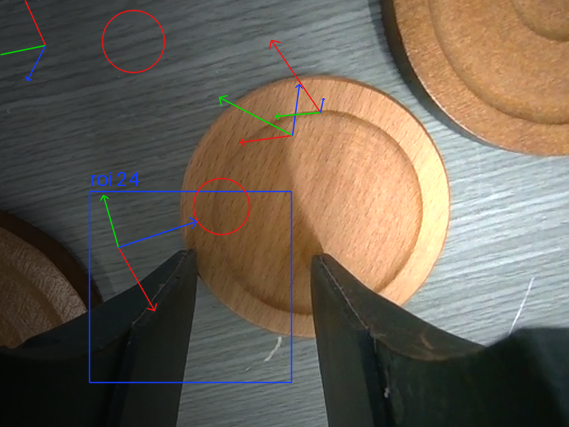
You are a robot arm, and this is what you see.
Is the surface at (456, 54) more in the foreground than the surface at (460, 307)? yes
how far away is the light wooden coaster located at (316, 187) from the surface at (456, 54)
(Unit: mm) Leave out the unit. 58
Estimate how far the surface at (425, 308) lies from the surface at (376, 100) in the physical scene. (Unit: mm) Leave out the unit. 79
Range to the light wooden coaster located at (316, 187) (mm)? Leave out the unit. 145
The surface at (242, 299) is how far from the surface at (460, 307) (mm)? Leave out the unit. 81
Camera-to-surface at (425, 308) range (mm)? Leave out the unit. 167
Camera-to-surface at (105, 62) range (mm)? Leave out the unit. 136
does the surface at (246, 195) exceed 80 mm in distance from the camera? yes
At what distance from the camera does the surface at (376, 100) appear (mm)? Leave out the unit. 138
